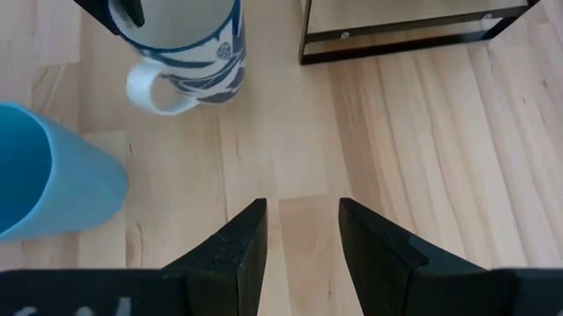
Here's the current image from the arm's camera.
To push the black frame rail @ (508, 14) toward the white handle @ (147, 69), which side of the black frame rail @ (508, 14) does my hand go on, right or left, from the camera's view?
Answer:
right
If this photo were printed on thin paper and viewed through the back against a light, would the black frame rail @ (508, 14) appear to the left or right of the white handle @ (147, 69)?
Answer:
left
